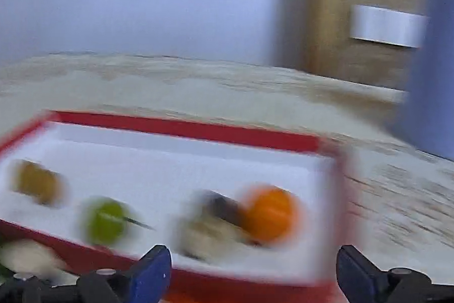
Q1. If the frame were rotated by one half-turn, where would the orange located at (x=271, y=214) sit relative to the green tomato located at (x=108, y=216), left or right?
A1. left

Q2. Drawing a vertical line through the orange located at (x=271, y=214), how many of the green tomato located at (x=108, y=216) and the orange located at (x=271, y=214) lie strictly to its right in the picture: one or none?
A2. none

